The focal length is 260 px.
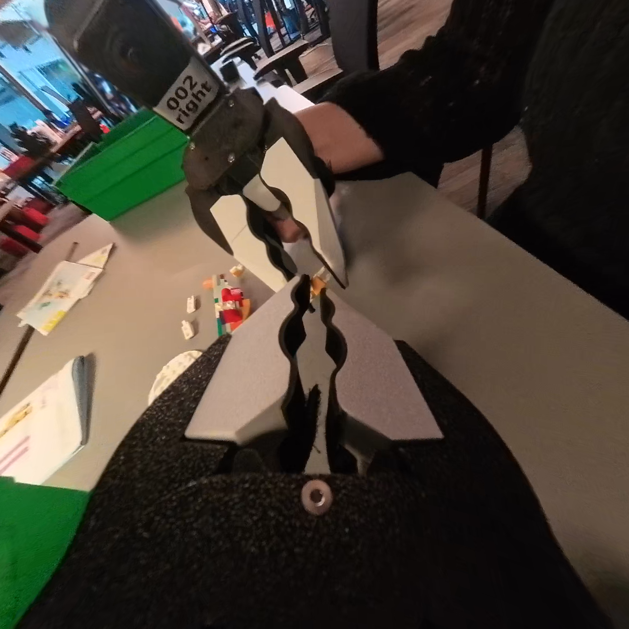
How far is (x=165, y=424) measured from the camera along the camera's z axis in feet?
0.22

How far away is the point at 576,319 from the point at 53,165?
4.95 meters

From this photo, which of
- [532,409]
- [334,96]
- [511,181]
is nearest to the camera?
[532,409]

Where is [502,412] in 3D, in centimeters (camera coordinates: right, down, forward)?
(9.4, 4.9, 13.2)

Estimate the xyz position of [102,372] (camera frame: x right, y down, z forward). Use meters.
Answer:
(-0.231, 0.064, 0.288)

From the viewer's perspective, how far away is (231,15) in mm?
3154

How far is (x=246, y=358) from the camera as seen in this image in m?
0.09

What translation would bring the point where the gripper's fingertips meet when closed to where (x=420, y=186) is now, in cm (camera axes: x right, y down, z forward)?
(9.8, -10.4, 9.3)

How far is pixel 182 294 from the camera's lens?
31.1 cm

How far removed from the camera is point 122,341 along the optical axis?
308mm

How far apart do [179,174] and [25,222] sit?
6283 millimetres

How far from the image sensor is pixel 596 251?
0.14 metres

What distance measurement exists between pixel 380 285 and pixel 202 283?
0.679ft

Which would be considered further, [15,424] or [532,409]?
[15,424]

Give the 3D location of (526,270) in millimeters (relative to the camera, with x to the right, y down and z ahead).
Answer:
(133, -28, 166)

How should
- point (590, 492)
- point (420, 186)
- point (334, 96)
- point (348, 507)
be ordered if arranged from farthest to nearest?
1. point (334, 96)
2. point (420, 186)
3. point (590, 492)
4. point (348, 507)

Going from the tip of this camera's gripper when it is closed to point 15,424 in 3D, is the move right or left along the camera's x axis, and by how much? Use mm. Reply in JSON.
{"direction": "left", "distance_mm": 312}

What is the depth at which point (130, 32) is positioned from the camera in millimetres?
124

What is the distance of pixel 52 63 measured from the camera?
4450 mm

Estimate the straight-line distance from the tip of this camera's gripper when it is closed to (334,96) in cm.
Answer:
23.8

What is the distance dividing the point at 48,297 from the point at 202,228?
0.49 metres

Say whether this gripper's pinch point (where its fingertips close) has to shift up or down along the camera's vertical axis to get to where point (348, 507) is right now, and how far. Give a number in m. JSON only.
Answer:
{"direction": "down", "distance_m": 0.051}

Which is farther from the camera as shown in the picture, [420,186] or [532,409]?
[420,186]

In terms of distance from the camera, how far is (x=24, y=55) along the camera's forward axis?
14.173 ft

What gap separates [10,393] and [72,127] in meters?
5.37

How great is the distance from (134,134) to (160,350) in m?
0.42

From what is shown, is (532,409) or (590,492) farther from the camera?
(532,409)
